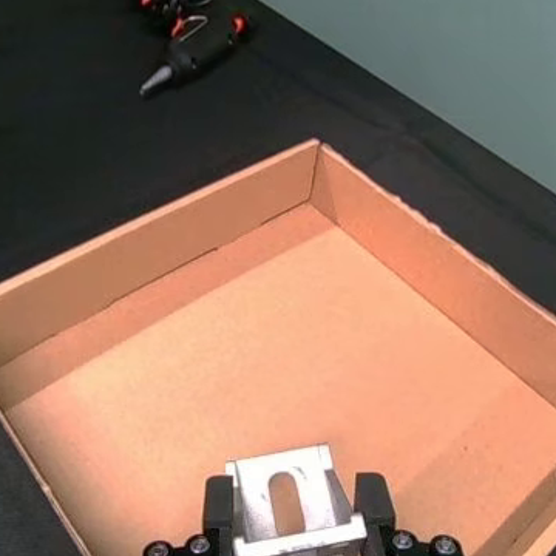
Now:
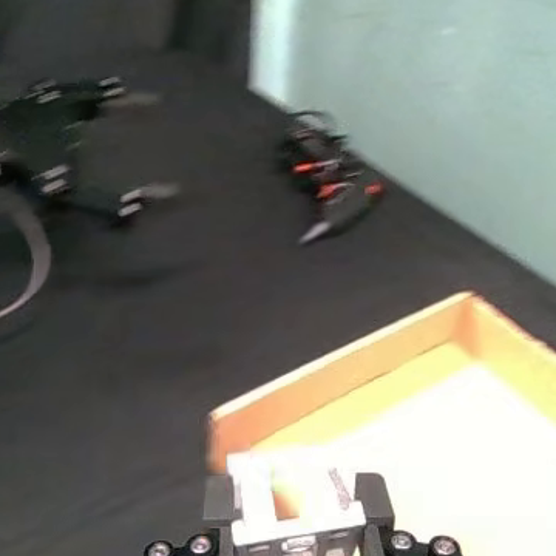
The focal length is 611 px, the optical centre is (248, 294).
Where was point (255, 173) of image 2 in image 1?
[102, 13]
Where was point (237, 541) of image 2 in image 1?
on the gripper
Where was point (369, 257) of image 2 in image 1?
[227, 107]
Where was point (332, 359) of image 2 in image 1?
[120, 234]
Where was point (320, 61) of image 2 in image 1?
out of view
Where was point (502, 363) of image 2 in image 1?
[363, 227]
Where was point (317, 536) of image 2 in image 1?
moved
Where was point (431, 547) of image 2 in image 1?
on the gripper
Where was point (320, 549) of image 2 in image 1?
on the gripper
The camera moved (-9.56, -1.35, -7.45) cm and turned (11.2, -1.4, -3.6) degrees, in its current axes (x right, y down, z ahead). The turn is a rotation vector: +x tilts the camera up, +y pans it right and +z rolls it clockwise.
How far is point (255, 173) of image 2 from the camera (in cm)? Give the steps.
Same point in image 1: (102, 13)
Lens distortion: small
With the camera's turn undone = (102, 13) rotated by (-11.2, 1.4, 3.6) degrees = (140, 141)
Shift in x = 140 - 255 = -115 px
Pixels from centre = 140 - 248 = -108 px
Depth = (focal length * move right - pixels from centre * move ahead) / shift = (611 * (-9.56) - (-108) * (-7.45)) / (-115) = (-5841.16 - 804.6) / (-115) = -6645.76 / (-115) = 57.8 cm
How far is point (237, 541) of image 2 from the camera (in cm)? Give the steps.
Same point in image 1: it moves with the camera, so can't triangulate
Estimated depth ~ 14.4 cm
